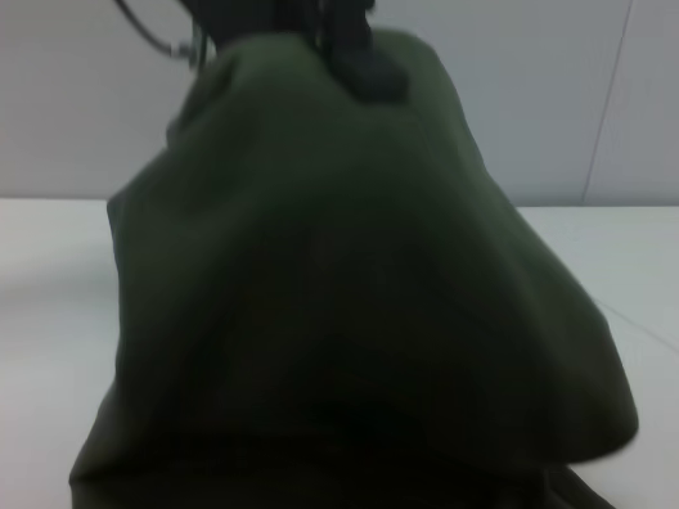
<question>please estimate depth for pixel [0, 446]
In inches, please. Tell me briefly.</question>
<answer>Estimated at 14.3 inches.</answer>
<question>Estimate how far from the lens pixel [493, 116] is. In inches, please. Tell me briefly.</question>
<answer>I'd estimate 34.1 inches.</answer>
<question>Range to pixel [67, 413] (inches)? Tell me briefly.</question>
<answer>Looks like 15.6 inches.</answer>
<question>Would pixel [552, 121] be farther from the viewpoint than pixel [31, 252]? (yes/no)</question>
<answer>Yes</answer>
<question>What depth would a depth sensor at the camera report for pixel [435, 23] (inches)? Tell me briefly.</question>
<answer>31.5 inches from the camera.</answer>
